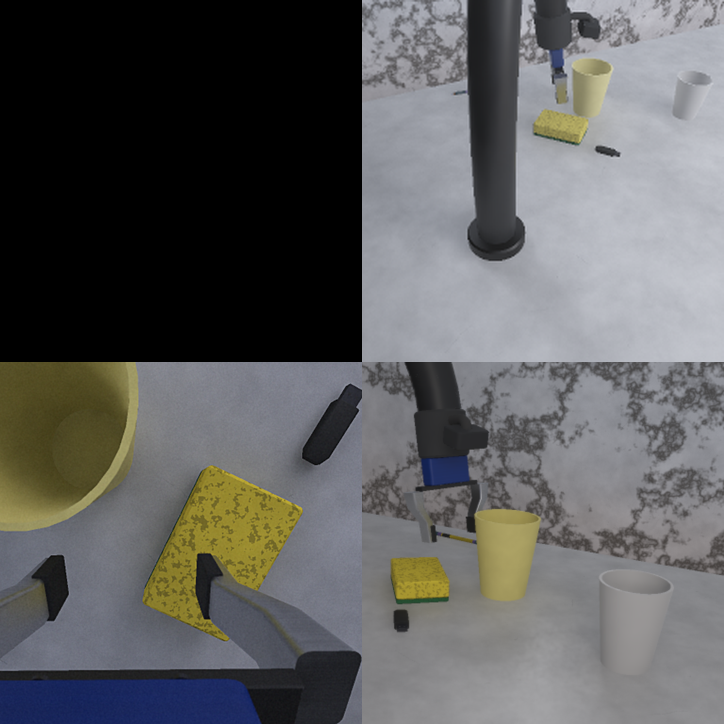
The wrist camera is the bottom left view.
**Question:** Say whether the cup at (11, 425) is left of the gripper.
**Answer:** Yes

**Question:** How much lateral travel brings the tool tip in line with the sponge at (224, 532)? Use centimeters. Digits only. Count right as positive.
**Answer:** +5.9

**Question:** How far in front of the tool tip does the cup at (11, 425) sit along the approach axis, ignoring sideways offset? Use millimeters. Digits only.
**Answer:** 38

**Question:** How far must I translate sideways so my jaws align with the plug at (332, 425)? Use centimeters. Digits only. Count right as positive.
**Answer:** +13.3

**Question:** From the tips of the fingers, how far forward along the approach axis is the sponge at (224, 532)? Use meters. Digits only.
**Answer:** 0.038

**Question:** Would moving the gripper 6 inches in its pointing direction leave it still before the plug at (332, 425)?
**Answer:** No

